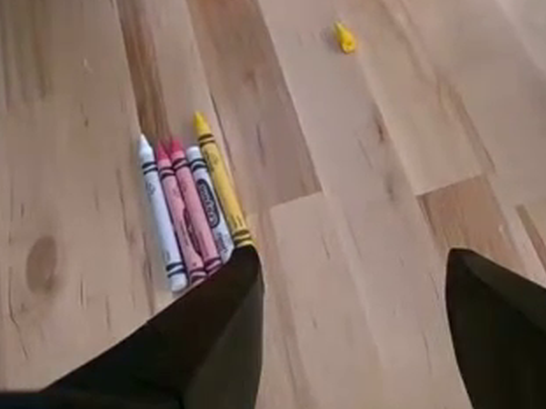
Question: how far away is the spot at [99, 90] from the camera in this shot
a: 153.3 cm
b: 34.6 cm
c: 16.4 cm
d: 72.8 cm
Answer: b

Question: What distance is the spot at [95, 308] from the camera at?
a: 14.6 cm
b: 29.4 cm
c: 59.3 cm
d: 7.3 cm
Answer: b

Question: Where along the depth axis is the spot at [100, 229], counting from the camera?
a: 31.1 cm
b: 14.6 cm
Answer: a

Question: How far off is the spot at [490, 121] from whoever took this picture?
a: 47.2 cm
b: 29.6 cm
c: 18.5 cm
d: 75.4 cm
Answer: b

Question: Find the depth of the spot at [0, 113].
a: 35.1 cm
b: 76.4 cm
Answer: a

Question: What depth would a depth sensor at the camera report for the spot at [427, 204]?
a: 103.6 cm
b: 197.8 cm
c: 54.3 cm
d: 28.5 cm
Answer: d

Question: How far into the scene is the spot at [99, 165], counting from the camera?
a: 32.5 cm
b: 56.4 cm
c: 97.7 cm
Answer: a

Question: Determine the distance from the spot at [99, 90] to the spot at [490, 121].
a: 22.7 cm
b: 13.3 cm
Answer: a

